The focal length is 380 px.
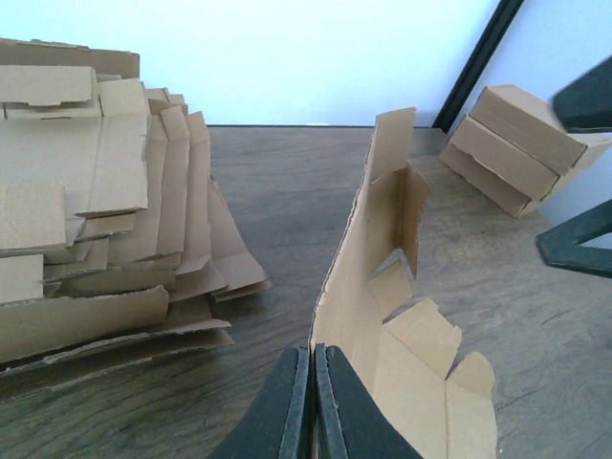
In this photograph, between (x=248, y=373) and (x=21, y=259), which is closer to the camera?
(x=21, y=259)

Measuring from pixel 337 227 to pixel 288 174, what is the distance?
0.12 meters

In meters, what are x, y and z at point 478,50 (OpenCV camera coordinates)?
(0.346, -0.374, 0.760)

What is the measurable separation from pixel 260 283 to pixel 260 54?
0.39 meters

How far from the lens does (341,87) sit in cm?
68.6

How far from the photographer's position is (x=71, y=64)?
457 mm

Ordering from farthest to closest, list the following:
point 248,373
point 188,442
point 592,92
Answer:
point 248,373, point 188,442, point 592,92

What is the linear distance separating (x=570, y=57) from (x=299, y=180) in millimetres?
533

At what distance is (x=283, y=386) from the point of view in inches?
2.78

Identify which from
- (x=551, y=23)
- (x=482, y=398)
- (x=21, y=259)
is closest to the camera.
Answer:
(x=21, y=259)

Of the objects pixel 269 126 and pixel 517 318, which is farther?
pixel 269 126

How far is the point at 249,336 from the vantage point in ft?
1.11

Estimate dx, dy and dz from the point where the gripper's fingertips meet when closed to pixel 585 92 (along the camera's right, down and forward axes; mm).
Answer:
(85, -79, 20)

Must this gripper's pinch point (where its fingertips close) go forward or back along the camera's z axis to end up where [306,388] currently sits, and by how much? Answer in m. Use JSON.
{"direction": "back", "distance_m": 0.024}

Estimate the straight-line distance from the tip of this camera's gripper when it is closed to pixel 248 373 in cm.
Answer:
23.8

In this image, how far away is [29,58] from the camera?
43.6 cm

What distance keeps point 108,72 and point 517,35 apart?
0.72 m

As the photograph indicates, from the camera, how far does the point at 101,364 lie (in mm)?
239

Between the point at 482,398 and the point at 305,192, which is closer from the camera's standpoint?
the point at 482,398

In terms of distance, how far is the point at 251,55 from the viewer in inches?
22.31

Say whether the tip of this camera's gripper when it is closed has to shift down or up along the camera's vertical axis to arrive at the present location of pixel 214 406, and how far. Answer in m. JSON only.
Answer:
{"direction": "down", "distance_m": 0.099}

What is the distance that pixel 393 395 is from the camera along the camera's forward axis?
292 millimetres

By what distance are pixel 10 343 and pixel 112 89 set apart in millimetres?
295

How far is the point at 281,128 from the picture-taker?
0.64m

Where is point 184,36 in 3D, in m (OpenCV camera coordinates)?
(-0.171, -0.266, 0.505)

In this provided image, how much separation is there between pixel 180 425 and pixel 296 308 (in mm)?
147

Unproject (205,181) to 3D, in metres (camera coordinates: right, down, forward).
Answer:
(-0.119, -0.059, 0.425)
